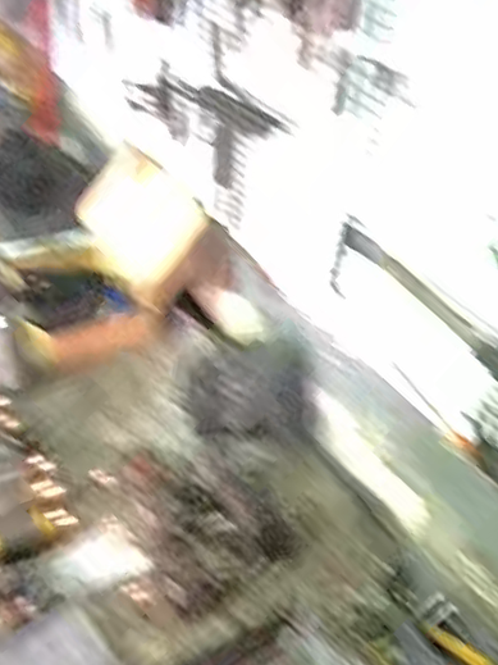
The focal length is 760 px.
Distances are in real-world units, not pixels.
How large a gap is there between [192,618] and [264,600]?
0.110 m

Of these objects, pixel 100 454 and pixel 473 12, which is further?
pixel 100 454

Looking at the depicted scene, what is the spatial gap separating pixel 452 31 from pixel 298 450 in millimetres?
664

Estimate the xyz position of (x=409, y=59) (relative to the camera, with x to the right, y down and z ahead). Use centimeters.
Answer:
(18.0, -30.9, 88.0)

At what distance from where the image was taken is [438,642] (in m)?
1.035

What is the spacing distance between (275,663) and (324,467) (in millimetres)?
315

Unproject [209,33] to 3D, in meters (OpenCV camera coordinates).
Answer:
(-0.066, -0.483, 1.241)

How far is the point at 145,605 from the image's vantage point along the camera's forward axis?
3.247ft

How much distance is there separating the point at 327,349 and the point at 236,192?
302 millimetres

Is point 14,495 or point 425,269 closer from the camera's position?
point 425,269

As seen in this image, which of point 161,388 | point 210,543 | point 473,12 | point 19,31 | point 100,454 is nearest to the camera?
point 473,12

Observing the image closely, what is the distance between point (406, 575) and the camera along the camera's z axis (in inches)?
43.59

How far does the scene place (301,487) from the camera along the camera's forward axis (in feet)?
3.971

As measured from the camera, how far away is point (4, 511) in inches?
42.36

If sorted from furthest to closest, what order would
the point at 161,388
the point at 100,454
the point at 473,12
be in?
1. the point at 161,388
2. the point at 100,454
3. the point at 473,12

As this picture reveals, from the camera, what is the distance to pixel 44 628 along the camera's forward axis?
3.134ft

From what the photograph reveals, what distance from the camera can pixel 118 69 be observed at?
187.0cm

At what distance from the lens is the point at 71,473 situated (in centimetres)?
114.9

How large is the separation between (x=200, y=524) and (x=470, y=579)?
0.388m

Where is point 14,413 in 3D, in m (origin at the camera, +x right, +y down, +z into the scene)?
(-0.393, 0.136, 1.246)

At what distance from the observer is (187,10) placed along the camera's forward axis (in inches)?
48.10

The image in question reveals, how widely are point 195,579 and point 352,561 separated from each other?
0.269m

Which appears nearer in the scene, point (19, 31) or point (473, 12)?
point (473, 12)
